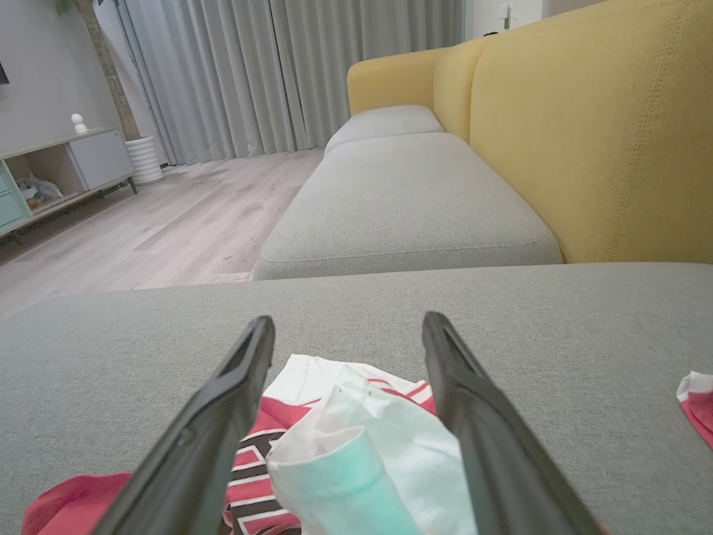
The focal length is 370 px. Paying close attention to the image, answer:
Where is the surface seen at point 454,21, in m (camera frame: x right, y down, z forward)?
(0.812, -2.054, 3.225)

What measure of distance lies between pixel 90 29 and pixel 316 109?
6.035 feet

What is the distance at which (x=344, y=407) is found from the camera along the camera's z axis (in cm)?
18.8

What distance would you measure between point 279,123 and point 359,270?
339.6 centimetres

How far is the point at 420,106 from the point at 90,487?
2.615 metres

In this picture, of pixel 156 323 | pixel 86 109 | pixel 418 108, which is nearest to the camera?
pixel 156 323

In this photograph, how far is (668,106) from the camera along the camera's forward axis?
47.4 cm

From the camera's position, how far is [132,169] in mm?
2865

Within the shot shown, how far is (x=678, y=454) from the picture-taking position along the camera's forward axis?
0.225 metres

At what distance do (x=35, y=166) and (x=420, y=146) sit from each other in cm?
257.6

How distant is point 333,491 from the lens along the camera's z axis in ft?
0.407

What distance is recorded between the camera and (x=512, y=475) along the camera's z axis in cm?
6.0

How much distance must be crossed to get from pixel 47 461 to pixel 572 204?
2.510 ft

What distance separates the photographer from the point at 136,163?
3.024 m

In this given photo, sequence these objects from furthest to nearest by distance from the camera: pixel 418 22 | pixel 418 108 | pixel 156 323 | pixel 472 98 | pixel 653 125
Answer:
pixel 418 22
pixel 418 108
pixel 472 98
pixel 653 125
pixel 156 323

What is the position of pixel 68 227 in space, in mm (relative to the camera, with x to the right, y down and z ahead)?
(-1845, -258, 2278)

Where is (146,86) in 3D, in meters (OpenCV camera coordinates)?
(-2.020, -1.740, 3.554)

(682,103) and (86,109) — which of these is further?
(86,109)

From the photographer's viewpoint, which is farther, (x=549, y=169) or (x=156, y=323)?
(x=549, y=169)

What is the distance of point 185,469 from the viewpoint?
61 millimetres

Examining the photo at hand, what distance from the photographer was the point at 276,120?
3.644 meters

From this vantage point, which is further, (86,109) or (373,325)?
(86,109)

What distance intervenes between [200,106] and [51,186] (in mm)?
1741
